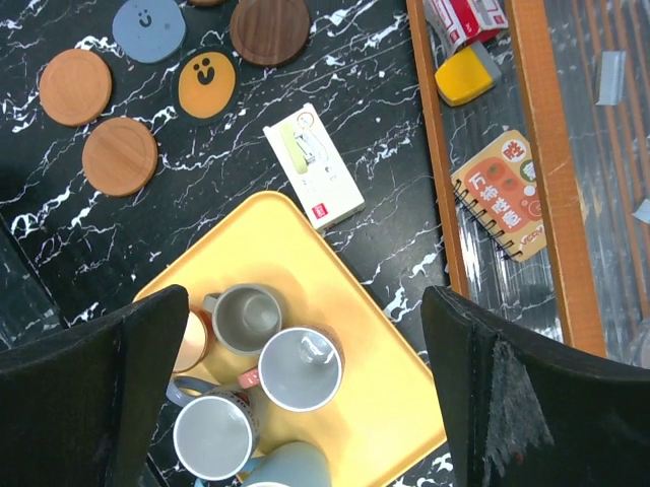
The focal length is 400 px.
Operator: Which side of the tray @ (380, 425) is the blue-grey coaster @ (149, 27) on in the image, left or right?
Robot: left
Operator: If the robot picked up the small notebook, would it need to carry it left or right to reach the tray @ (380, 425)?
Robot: left
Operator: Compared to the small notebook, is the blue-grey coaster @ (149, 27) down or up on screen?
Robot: up
